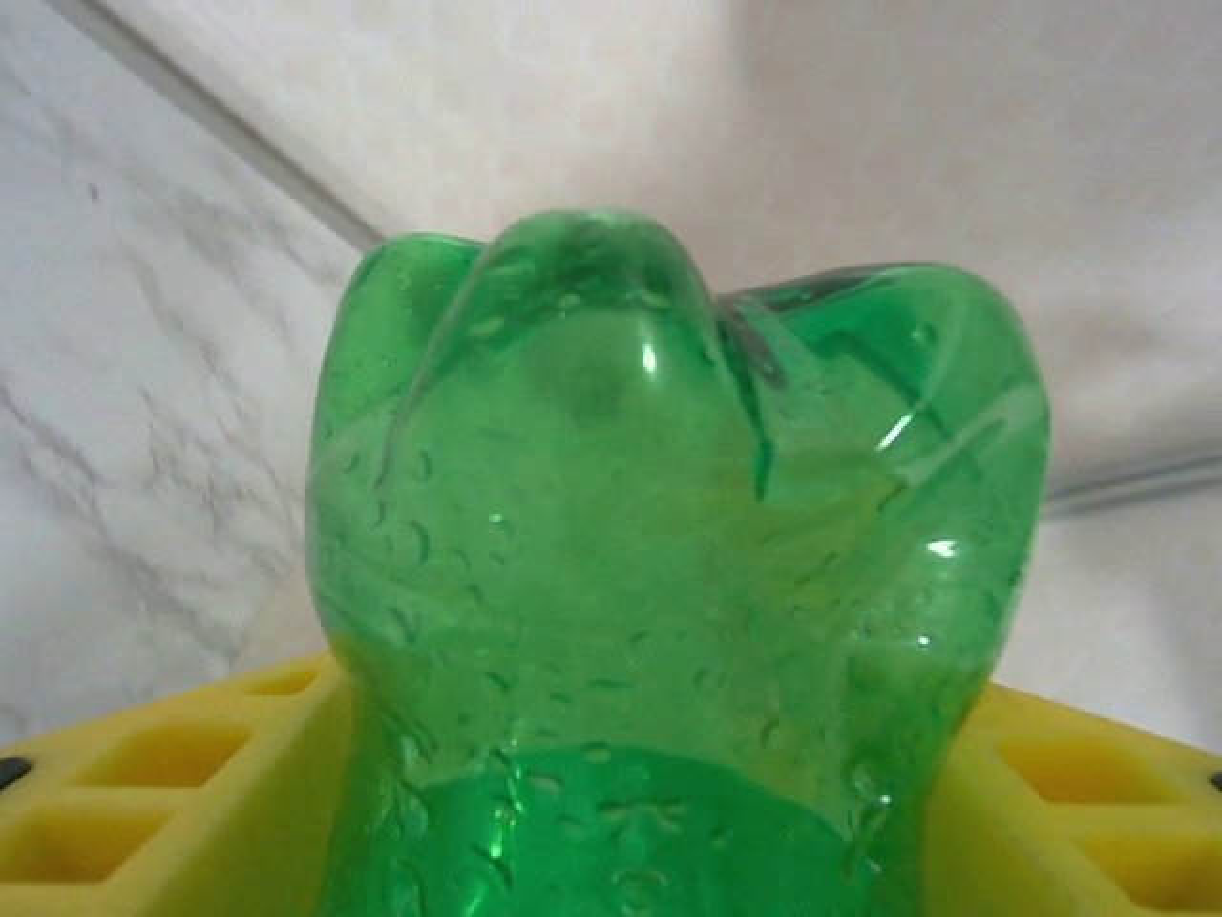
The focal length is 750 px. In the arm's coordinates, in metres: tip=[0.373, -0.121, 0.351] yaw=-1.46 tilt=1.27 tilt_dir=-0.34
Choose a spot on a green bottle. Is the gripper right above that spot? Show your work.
Green bottle: at (669, 553)
Spot straight below the gripper: (616, 688)
Error right in the picture: about -0.027 m, after correcting for the viewing angle (in raw pixels, the point is right of the landing spot)
Error up in the picture: about 0.004 m
Picture right, in the arm's axes = (cos(yaw), sin(yaw)) = (cos(-1.46), sin(-1.46)) = (0.111, -0.994)
Picture up, in the arm's axes = (-sin(yaw), cos(yaw)) = (0.994, 0.111)
Move = error right * picture right + error up * picture up = -0.027 * (0.111, -0.994) + 0.004 * (0.994, 0.111) = (0.001, 0.027) m
Target = tip + move = (0.373, -0.121) + (0.001, 0.027) = (0.374, -0.094) m
Length of the move = sqrt(0.001^2 + 0.027^2) = 0.027 m
Lined up (within 0.02 m)? 0.027 >= 0.02, so no
